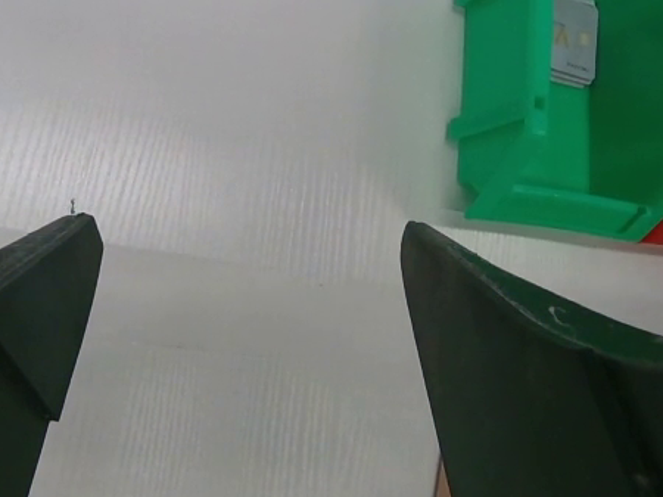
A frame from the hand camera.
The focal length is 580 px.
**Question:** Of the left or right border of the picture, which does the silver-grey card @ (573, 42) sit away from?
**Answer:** Left

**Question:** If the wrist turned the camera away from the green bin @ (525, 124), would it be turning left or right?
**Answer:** Left

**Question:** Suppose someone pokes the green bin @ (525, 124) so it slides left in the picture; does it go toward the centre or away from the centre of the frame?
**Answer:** Toward the centre

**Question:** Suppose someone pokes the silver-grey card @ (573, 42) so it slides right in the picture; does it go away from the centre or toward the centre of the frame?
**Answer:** Away from the centre

